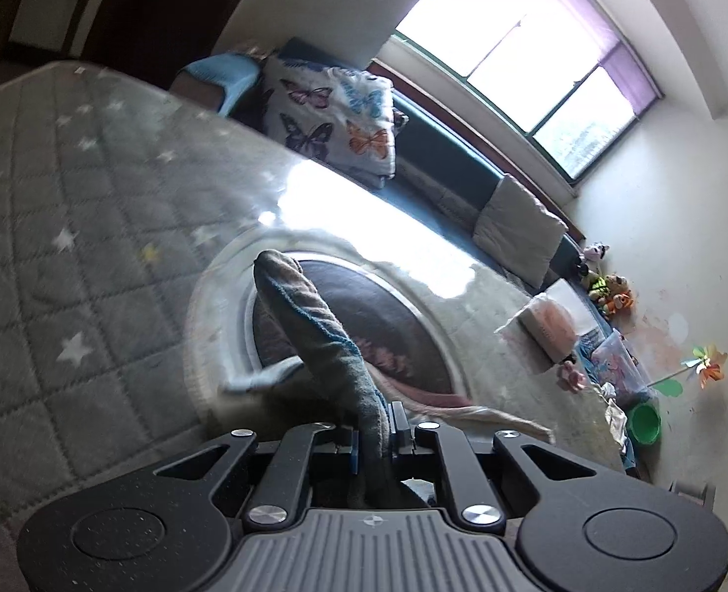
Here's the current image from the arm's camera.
estimated 3D distance, the spot at pixel [180, 155] to the spot at pixel [155, 97]: 0.2 m
extra camera distance the spot at pixel [562, 121] compared to the spot at pixel [155, 97]: 2.0 m
camera range to the spot at pixel [532, 257]: 2.1 m
the spot at pixel [564, 68] camera depth: 2.2 m
camera range to the spot at pixel [386, 257]: 0.5 m
the spot at pixel [180, 155] range from camera: 0.4 m
